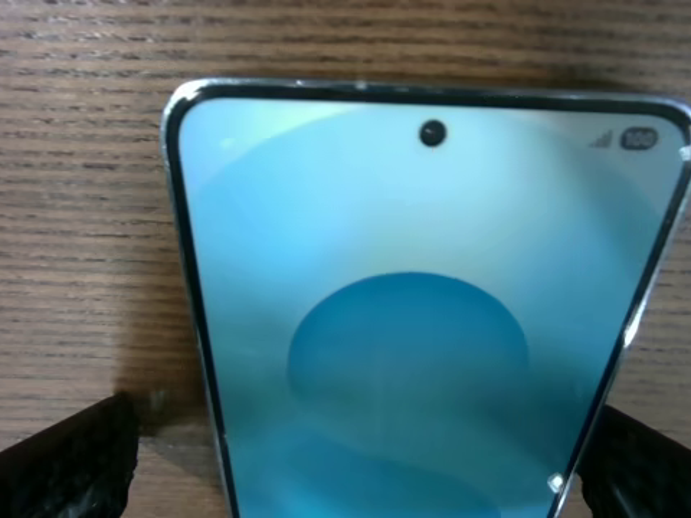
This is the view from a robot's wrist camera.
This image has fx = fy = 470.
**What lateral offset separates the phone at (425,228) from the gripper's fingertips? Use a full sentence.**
To be in line with the phone, the fingertips should slide 0.4 inches right.

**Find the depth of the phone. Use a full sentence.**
The distance from the camera to the phone is 2.6 inches.

